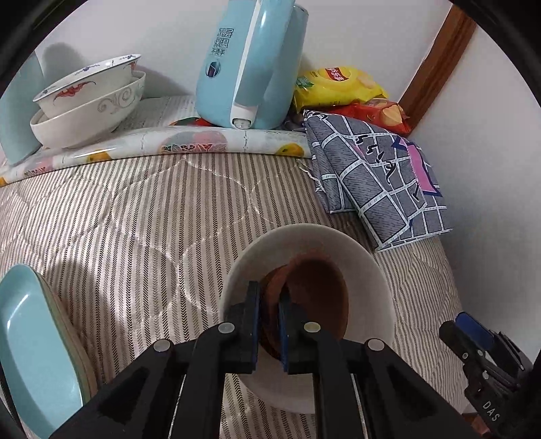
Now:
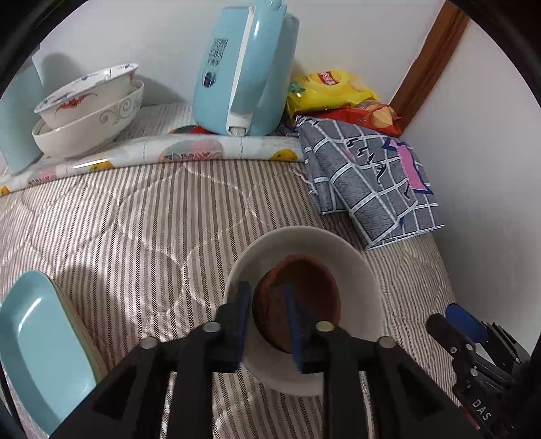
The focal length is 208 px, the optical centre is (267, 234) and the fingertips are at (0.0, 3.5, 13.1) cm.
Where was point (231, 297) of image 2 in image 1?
[236, 297]
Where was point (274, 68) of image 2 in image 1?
[281, 60]
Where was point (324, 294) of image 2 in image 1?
[333, 297]
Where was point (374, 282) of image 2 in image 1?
[383, 286]
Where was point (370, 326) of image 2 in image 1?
[379, 332]
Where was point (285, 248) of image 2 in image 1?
[291, 247]
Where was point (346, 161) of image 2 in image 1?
[356, 158]
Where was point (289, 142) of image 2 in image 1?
[296, 137]
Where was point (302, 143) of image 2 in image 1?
[310, 138]
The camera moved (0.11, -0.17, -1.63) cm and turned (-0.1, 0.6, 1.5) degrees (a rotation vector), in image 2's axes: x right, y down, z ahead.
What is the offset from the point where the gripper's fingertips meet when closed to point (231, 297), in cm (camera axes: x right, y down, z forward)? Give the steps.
In image 1: (236, 297)
Lens distortion: small
Corrected for the turn = (236, 297) rotated by (0.1, -0.6, -1.5) degrees = (235, 298)
Shift in x = 235 - 231 = 4 px, too small to triangulate
Depth by eye ≈ 11.8 cm
Right of the camera = (x - centre x) × depth / focal length = (231 - 267) × 11.8 / 208 = -2.0 cm
Down from the camera = (y - centre y) × depth / focal length = (297 - 234) × 11.8 / 208 = 3.6 cm
From the fingertips = (right, down, depth) - fingertips = (-2.0, 3.6, 11.8) - (0.0, 3.5, 13.1) = (-2.0, 0.1, -1.3) cm
Is that point where the fingertips would close? maybe
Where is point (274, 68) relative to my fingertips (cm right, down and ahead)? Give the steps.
In image 1: (281, 60)
Lens distortion: too large to triangulate
Depth by eye ≈ 19.9 cm
Right of the camera ≈ 0.9 cm
Down from the camera ≈ -20.9 cm
From the fingertips = (right, down, depth) - fingertips = (0.9, -20.9, 19.9) - (0.0, 3.5, 13.1) = (0.9, -24.4, 6.8) cm
Is that point where the fingertips would close? no
